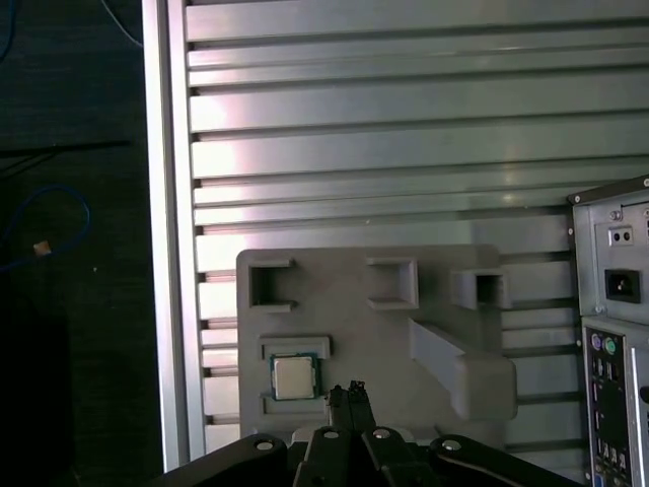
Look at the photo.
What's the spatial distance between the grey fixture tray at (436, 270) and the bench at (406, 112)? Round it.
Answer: About 14 centimeters.
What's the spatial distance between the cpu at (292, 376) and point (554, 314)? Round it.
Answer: About 23 centimeters.
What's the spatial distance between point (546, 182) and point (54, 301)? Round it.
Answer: About 132 centimeters.
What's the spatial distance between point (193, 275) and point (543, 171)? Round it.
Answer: About 31 centimeters.
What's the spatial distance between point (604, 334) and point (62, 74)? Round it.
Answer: About 148 centimeters.
